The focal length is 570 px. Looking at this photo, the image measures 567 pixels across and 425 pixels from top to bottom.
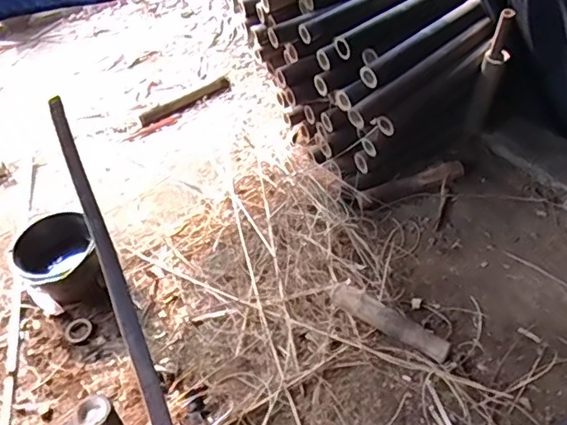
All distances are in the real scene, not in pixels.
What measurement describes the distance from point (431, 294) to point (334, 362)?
0.361m

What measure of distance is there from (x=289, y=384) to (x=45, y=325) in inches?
31.33

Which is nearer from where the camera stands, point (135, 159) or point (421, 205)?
point (421, 205)

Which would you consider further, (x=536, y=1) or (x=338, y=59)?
(x=338, y=59)

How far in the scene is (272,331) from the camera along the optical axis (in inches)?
65.41

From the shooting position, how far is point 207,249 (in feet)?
6.242

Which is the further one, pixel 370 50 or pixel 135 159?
pixel 135 159

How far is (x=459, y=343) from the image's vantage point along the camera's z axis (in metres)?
1.566

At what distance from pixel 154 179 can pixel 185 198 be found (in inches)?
7.88

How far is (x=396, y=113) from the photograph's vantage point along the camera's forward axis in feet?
6.161

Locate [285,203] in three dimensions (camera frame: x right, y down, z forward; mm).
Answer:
(7, -30, 1942)

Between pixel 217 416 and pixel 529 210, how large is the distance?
46.27 inches

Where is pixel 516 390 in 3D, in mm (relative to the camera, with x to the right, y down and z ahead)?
(604, 462, 1477)

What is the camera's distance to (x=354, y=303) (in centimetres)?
163.9

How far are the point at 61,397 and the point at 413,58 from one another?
145.3cm

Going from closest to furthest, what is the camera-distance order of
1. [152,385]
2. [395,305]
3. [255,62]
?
[152,385], [395,305], [255,62]

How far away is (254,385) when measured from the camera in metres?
1.554

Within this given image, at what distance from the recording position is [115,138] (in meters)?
2.405

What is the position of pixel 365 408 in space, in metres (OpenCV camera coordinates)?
(0.215, 0.512, 1.489)

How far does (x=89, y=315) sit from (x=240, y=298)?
1.579 feet

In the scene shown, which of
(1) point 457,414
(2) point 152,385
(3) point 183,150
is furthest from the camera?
(3) point 183,150

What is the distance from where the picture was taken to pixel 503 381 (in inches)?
59.14

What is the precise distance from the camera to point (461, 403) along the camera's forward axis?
1467 mm
